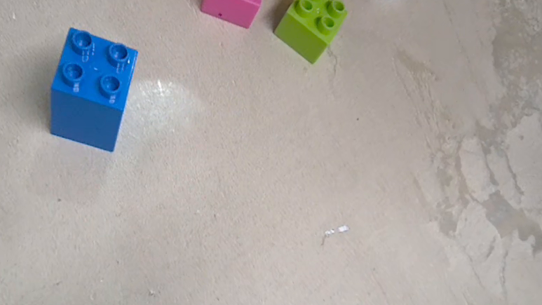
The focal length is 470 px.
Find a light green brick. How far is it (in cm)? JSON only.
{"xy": [315, 16], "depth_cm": 28.1}
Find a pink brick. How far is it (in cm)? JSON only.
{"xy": [231, 1], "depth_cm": 27.2}
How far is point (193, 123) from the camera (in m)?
0.254
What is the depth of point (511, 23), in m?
0.374
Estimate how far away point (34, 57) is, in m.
0.238
